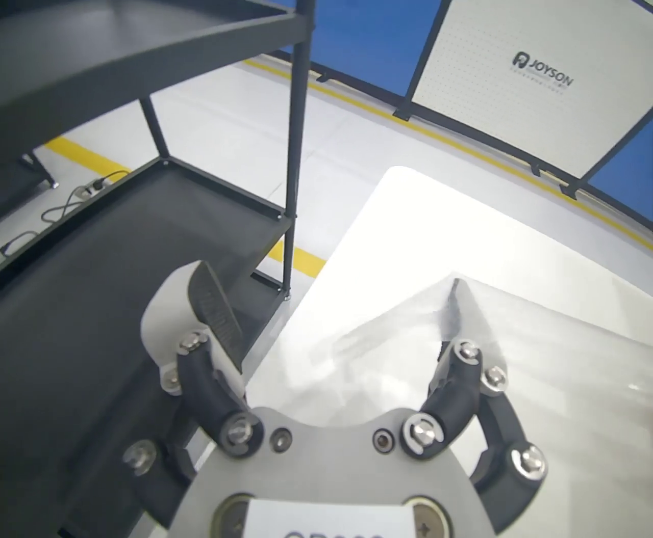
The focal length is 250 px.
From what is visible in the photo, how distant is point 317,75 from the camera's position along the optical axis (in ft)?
6.640

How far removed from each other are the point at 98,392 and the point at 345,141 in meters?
1.673

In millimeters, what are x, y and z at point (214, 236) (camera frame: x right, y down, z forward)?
(-252, -70, 510)

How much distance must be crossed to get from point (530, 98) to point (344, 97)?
4.449 ft

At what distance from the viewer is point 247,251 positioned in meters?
0.503

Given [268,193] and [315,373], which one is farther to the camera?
[268,193]

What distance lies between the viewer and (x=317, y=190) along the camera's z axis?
50.08 inches

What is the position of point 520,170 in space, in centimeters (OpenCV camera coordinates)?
(151.0, -80.3, 189.9)

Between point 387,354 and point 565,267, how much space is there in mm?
270

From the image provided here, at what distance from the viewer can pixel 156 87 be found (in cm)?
16.5

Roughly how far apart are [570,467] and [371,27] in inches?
91.81

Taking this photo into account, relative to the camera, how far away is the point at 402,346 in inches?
7.61

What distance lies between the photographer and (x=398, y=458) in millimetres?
52

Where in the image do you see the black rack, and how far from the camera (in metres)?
(101, 230), 0.469 metres

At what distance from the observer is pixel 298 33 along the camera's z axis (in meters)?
0.278

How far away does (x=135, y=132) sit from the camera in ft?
3.965

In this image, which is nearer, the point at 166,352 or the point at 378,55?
the point at 166,352
